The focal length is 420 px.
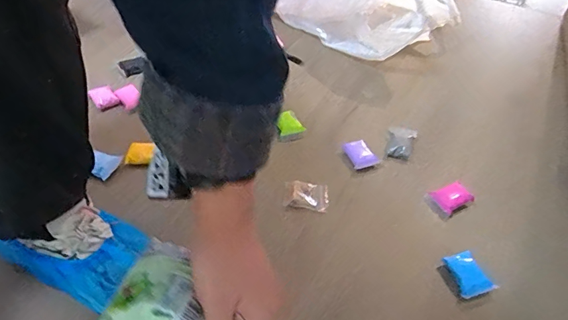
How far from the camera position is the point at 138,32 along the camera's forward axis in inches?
10.61

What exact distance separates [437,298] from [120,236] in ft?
1.48

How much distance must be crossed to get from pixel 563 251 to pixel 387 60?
1.835ft

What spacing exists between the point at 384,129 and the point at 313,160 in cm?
16.0

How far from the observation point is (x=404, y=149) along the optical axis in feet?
2.54

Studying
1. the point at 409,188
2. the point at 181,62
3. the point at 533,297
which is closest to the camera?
the point at 181,62

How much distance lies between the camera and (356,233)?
0.67 meters

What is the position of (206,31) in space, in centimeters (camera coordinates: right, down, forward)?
(-5.2, -8.6, 27.9)

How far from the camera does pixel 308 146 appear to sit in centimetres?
78.8

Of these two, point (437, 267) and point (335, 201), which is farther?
point (335, 201)

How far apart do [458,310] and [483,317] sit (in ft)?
0.10

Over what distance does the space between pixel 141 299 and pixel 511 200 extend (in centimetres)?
64.5

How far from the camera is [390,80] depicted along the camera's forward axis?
97.9cm

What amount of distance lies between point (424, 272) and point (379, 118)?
33.6 cm

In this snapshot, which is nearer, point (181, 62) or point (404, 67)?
point (181, 62)

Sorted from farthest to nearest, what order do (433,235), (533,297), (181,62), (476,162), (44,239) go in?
(476,162), (433,235), (533,297), (44,239), (181,62)

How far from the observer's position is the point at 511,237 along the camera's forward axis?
0.65 meters

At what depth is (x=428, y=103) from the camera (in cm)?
95.5

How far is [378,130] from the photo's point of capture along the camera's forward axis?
808mm

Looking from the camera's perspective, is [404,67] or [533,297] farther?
[404,67]

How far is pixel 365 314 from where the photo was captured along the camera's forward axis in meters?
0.58

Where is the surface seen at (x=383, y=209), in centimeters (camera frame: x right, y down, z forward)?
(16.7, 8.4, 69.8)

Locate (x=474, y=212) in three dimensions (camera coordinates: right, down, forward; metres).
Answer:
(0.317, 0.087, 0.689)
